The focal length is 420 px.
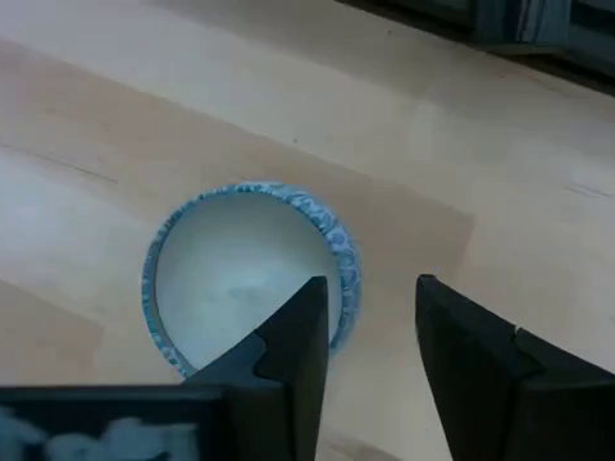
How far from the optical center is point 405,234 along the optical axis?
0.484ft

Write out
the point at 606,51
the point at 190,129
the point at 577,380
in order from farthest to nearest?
1. the point at 190,129
2. the point at 606,51
3. the point at 577,380

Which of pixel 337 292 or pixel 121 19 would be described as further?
pixel 121 19

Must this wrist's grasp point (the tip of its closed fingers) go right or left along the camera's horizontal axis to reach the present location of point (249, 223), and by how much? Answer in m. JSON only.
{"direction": "left", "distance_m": 0.036}

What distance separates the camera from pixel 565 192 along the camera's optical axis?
0.451ft

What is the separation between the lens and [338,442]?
0.504ft

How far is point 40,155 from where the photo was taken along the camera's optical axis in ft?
0.565

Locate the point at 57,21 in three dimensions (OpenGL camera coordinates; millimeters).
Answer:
(-98, 82, -170)

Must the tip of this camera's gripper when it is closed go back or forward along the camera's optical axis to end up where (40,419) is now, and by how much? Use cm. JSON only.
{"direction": "back", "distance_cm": 7.2}

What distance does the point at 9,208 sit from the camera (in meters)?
0.175

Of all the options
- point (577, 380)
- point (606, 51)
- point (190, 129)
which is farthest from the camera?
point (190, 129)

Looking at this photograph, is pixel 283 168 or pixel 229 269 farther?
pixel 283 168

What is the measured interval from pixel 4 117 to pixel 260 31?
0.356 ft

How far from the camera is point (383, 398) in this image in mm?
150

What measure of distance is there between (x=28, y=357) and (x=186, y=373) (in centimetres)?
9.4

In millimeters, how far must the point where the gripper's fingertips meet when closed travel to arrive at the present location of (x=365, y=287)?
43

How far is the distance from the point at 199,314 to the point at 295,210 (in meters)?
0.041

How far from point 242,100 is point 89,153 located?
6.4cm

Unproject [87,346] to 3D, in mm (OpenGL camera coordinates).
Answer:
(-86, -45, -170)

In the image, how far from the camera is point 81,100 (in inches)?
6.64

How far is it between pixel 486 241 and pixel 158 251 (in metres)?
0.107

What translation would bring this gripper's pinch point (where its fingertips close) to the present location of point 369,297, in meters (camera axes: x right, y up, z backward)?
(0.003, -0.006, -0.042)

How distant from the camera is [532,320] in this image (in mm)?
141

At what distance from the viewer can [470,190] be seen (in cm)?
14.3

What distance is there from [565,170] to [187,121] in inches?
5.43

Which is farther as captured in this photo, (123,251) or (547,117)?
(123,251)

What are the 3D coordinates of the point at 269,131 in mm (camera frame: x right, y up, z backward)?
(-14, 37, -155)
